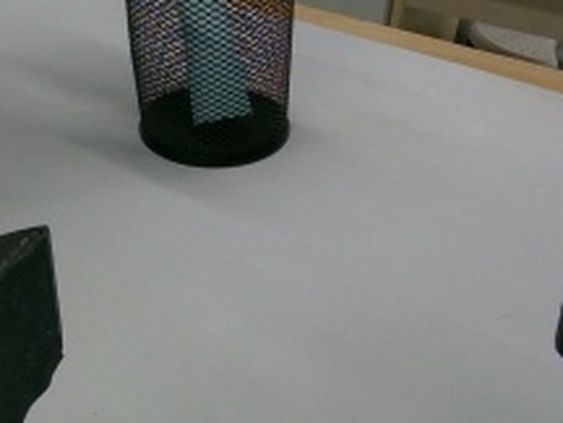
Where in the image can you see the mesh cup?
[215,142]

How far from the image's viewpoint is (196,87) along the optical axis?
267 millimetres

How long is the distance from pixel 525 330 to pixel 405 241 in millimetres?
60

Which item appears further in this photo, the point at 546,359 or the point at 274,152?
the point at 274,152

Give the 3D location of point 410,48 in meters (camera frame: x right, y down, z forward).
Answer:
(0.107, -0.136, 0.476)

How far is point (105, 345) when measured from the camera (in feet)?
0.64

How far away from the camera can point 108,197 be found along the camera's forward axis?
262mm

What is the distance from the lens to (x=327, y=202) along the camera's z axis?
269mm

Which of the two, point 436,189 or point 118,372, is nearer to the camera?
point 118,372

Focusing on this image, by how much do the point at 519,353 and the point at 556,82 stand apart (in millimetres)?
299

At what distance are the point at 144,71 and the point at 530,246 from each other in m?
0.20

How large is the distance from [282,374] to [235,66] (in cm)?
14.5

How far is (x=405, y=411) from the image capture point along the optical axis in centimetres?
18.2

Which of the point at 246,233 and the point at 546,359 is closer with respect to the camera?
the point at 546,359

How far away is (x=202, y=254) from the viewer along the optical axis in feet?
0.77

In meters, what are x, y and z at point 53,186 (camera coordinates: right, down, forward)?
(-0.109, -0.012, 0.266)

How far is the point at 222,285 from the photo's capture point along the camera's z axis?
221 millimetres

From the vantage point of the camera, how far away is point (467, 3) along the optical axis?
140.7 centimetres
